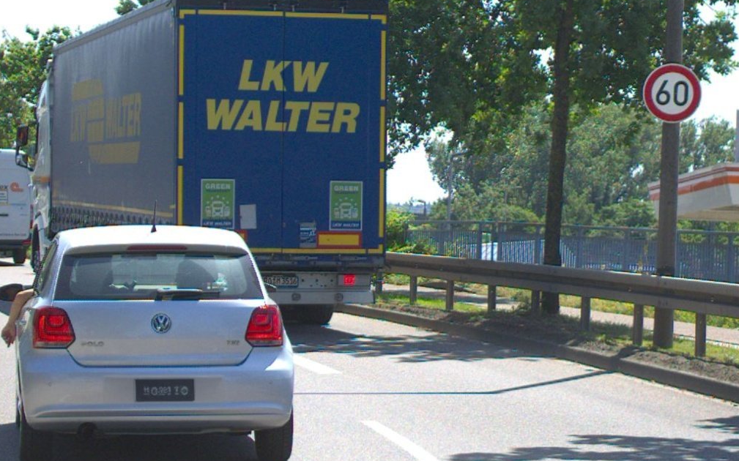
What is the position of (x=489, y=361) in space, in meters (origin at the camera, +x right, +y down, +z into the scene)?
(1.19, 1.29, 24.89)

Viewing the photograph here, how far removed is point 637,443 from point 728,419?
1.98 metres

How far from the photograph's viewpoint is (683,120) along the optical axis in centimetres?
2547

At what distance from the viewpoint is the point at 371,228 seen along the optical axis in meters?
29.7

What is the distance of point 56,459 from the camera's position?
1471cm

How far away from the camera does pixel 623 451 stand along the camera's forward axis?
53.2 feet

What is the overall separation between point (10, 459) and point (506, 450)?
321 cm

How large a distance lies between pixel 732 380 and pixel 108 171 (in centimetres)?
1876

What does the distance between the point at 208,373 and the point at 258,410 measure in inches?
14.5

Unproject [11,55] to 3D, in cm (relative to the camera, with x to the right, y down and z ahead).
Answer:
(-1113, -538, 7798)

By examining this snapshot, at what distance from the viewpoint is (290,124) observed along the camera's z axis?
96.5ft

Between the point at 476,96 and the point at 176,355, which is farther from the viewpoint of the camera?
the point at 476,96

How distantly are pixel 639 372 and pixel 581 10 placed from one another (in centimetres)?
803

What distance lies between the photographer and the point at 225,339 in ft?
47.5

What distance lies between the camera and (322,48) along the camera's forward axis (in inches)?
1160

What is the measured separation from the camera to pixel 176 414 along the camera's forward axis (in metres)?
14.3

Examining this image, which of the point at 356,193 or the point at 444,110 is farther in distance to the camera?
the point at 444,110

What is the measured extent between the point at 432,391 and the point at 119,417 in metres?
6.97

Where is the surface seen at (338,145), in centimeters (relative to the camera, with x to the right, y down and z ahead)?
(-37, -100, 2952)

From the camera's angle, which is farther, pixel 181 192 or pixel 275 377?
pixel 181 192

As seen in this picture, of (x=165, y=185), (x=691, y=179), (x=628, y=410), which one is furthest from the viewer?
(x=691, y=179)

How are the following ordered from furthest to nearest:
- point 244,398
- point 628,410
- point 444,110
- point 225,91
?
1. point 444,110
2. point 225,91
3. point 628,410
4. point 244,398

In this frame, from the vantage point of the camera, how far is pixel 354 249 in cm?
2962
